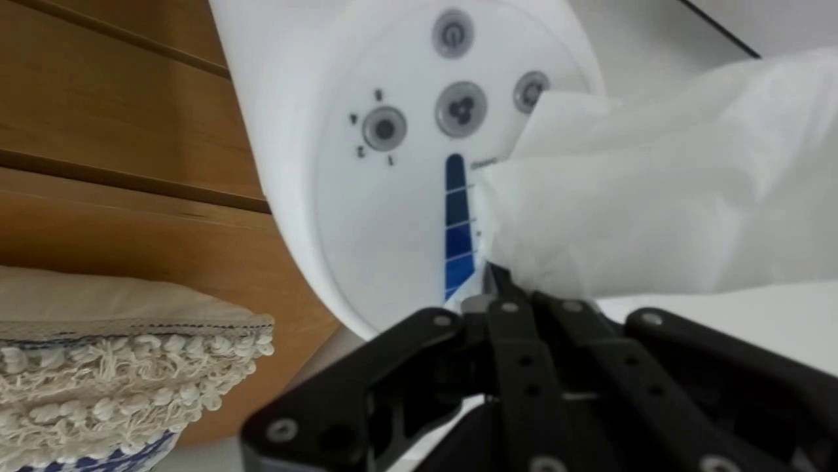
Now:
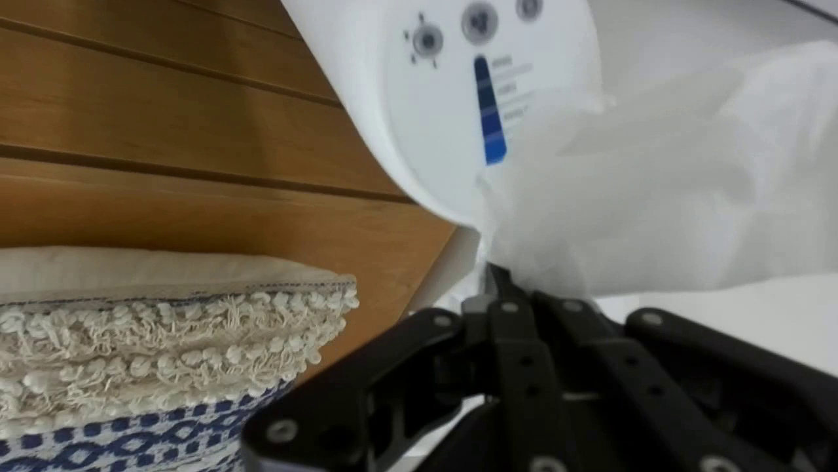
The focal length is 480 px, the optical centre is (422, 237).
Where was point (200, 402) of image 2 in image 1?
[53, 462]
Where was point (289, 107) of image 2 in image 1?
[226, 94]
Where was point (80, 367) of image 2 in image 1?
out of view
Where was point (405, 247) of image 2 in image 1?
hidden
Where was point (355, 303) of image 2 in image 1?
[269, 350]
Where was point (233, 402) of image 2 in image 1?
[101, 457]
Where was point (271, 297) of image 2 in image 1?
[162, 342]
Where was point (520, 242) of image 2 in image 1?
moved
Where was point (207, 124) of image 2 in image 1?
[115, 106]
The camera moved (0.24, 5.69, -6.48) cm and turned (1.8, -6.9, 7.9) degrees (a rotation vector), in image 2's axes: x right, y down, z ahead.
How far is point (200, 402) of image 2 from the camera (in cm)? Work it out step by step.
Same point in image 1: (53, 462)
Lens distortion: small
Without the rotation = (53, 462) rotated by (-1.8, 6.9, -7.9) degrees = (165, 505)
Shift in y = 505 - 402 = 103 px
Pixels from centre = 505 - 237 = 268 px
Depth = (focal length × move down - pixels from centre × move ahead) / shift = (480 × 5.69 - 268 × (-6.48)) / 103 = (2731.2 - (-1736.64)) / 103 = 4467.84 / 103 = 43.4 cm
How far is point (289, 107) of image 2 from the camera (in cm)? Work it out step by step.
Same point in image 1: (226, 94)
Lens distortion: small
Without the rotation = (226, 94) rotated by (-1.8, 6.9, -7.9) degrees = (276, 139)
Shift in y = 139 - 107 = 32 px
Pixels from centre = 139 - 237 = -98 px
Depth = (focal length × move down - pixels from centre × move ahead) / shift = (480 × 5.69 - (-98) × (-6.48)) / 32 = (2731.2 - 635.04) / 32 = 2096.16 / 32 = 65.5 cm
